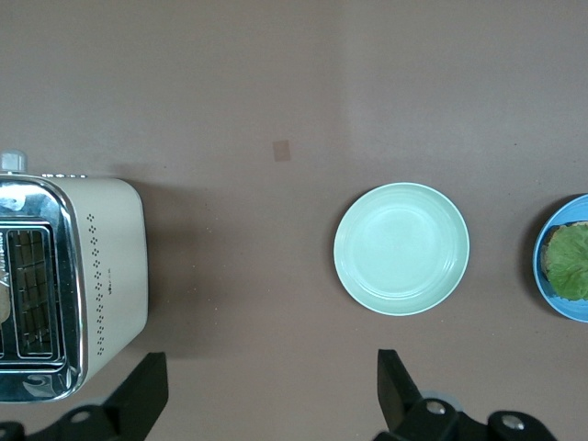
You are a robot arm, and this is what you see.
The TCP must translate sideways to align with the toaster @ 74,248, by 9 in to the left.
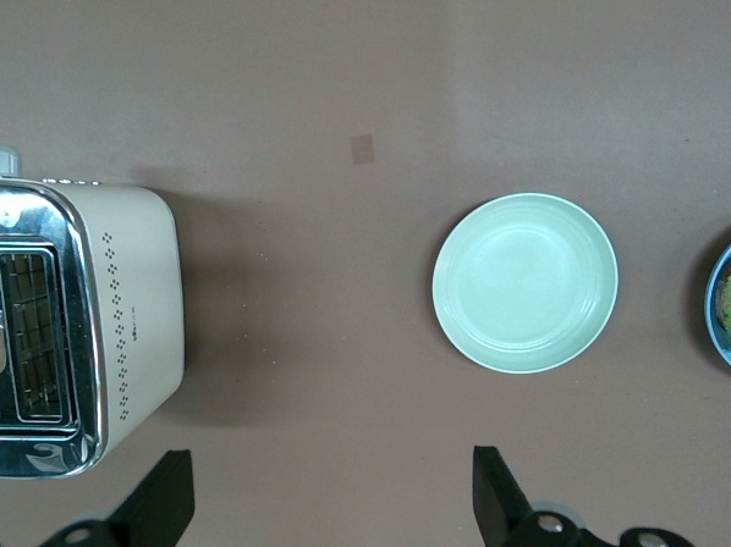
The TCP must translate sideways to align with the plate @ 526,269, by 7 in to the right.
